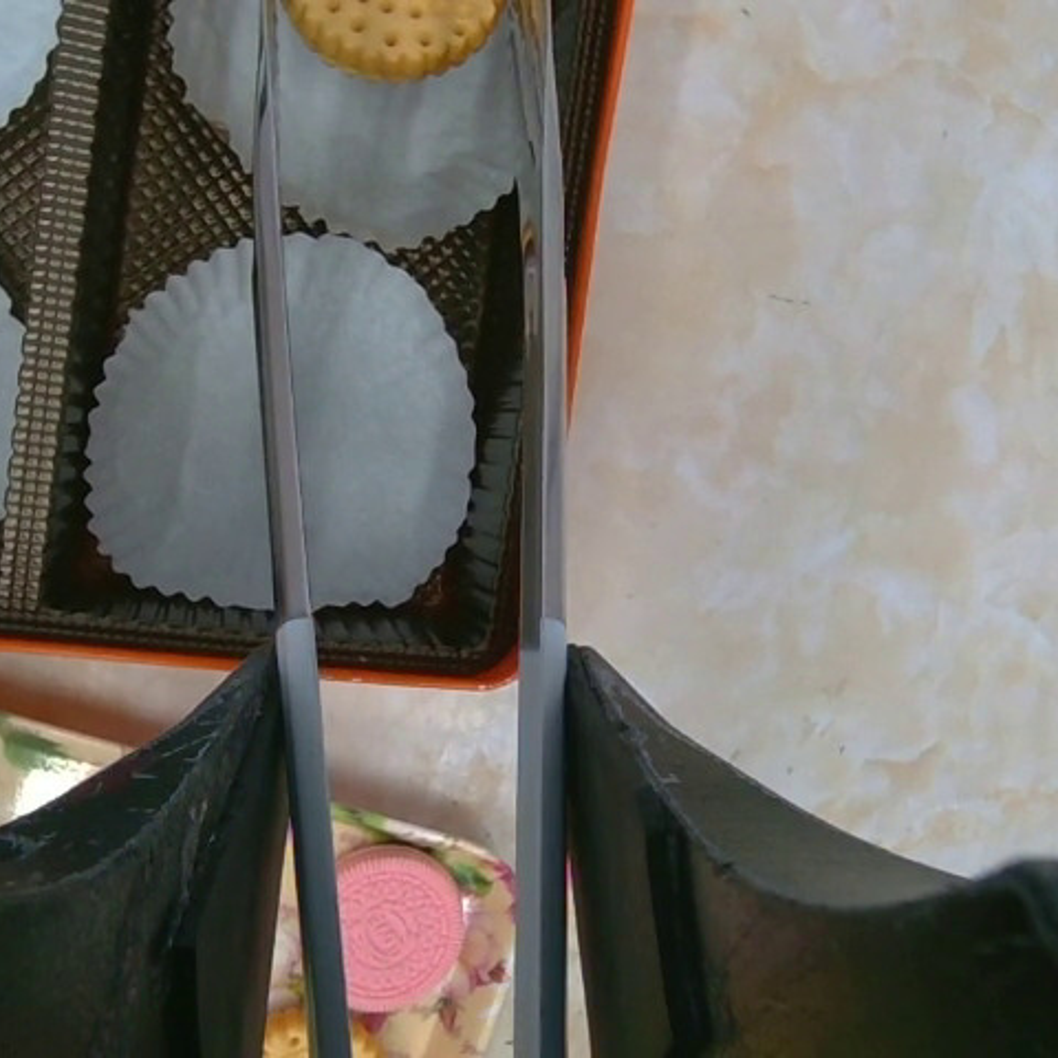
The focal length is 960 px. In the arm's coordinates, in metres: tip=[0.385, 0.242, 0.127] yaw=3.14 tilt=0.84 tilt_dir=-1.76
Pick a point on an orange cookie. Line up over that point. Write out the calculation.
Orange cookie: at (397, 49)
Spot straight below the gripper: (363, 599)
Gap right in the picture ≈ 0.007 m
Gap up in the picture ≈ 0.132 m
Picture right, in the arm's axes = (cos(yaw), sin(yaw)) = (cos(3.14), sin(3.14)) = (-1.000, 0.002)
Picture up, in the arm's axes = (-sin(yaw), cos(yaw)) = (-0.002, -1.000)
Move = gap right × picture right + gap up × picture up = 0.007 × (-1.000, 0.002) + 0.132 × (-0.002, -1.000) = (-0.007, -0.132) m
New position = tip + move = (0.385, 0.242) + (-0.007, -0.132) = (0.378, 0.110) m
Length of the move = √((-0.007)² + (-0.132)²) = 0.132 m
Already lined up (within 0.02 m)? 0.132 ≥ 0.02, so no
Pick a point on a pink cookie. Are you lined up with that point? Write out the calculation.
Pink cookie: at (402, 904)
Spot straight below the gripper: (363, 599)
Gap right in the picture ≈ 0.011 m
Gap up in the picture ≈ -0.084 m
Picture right, in the arm's axes = (cos(yaw), sin(yaw)) = (cos(3.14), sin(3.14)) = (-1.000, 0.002)
Picture up, in the arm's axes = (-sin(yaw), cos(yaw)) = (-0.002, -1.000)
Move = gap right × picture right + gap up × picture up = 0.011 × (-1.000, 0.002) + (-0.084) × (-0.002, -1.000) = (-0.011, 0.084) m
New position = tip + move = (0.385, 0.242) + (-0.011, 0.084) = (0.374, 0.326) m
Length of the move = √((-0.011)² + 0.084²) = 0.085 m
Lined up (within 0.02 m)? 0.085 ≥ 0.02, so no
